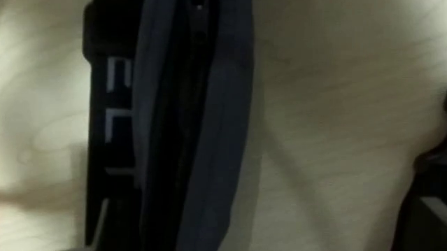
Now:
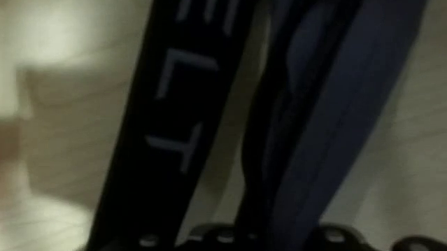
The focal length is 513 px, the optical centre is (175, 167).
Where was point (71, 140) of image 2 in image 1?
[58, 176]
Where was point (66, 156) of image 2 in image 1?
[54, 188]
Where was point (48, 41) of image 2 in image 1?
[43, 104]
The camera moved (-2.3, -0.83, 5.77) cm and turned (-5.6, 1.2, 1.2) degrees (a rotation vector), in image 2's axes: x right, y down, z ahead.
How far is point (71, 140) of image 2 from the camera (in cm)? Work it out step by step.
Same point in image 1: (58, 176)
Lens distortion: small
Without the rotation = (58, 176) rotated by (5.6, -1.2, -1.2) degrees = (46, 128)
Parallax in x = 46 - 71 = -25 px
Pixels from centre = 46 - 175 = -129 px
Depth = (focal length * move right - pixels from centre * move ahead) / parallax = (513 * (-2.3) - (-129) * 5.77) / (-25) = (-1179.9 - (-744.33)) / (-25) = -435.57 / (-25) = 17.4 cm
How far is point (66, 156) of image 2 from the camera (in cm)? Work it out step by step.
Same point in image 1: (54, 188)
Lens distortion: small
Without the rotation = (54, 188) rotated by (5.6, -1.2, -1.2) degrees = (42, 140)
Parallax in x = 42 - 66 = -24 px
Pixels from centre = 42 - 175 = -133 px
Depth = (focal length * move right - pixels from centre * move ahead) / parallax = (513 * (-2.3) - (-133) * 5.77) / (-24) = (-1179.9 - (-767.41)) / (-24) = -412.49 / (-24) = 17.2 cm
